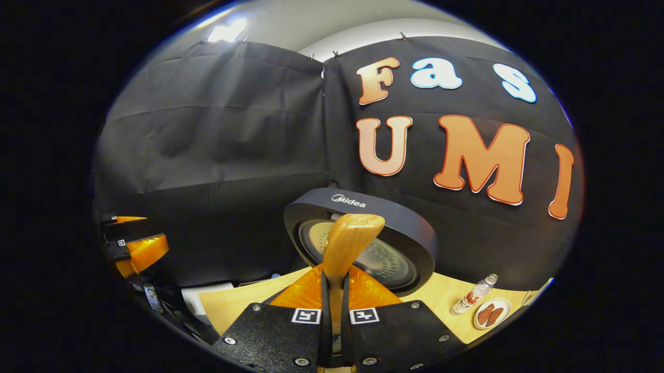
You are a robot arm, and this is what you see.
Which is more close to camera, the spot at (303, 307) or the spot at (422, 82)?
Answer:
Between the spot at (303, 307) and the spot at (422, 82), the lens is nearest to the spot at (303, 307).
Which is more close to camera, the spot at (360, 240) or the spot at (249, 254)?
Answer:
Between the spot at (360, 240) and the spot at (249, 254), the lens is nearest to the spot at (360, 240).
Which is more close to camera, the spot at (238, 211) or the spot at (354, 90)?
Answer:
Between the spot at (238, 211) and the spot at (354, 90), the lens is nearest to the spot at (238, 211).
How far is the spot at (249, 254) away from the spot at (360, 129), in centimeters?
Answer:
A straight line from the spot at (249, 254) to the spot at (360, 129) would be 103.2 centimeters long.
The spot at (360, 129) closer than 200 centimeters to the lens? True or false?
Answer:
true
